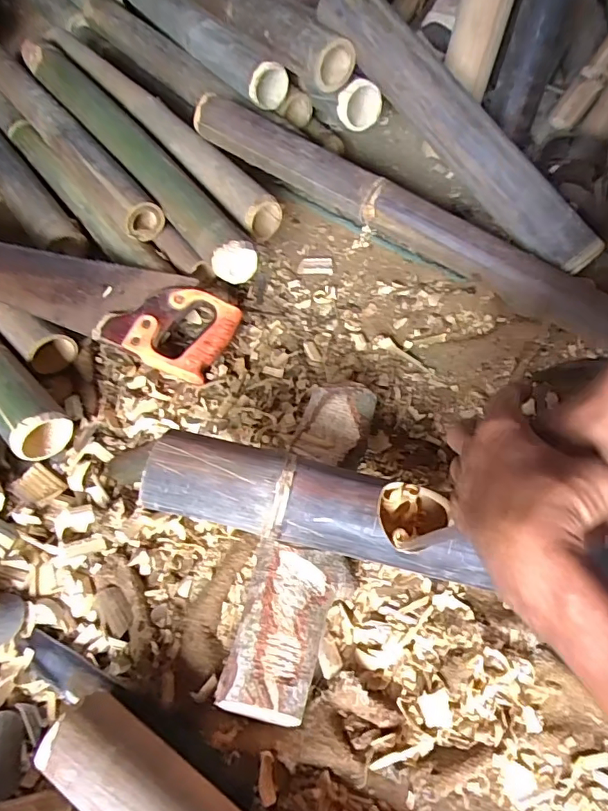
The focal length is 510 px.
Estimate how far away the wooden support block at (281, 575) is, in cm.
50.0
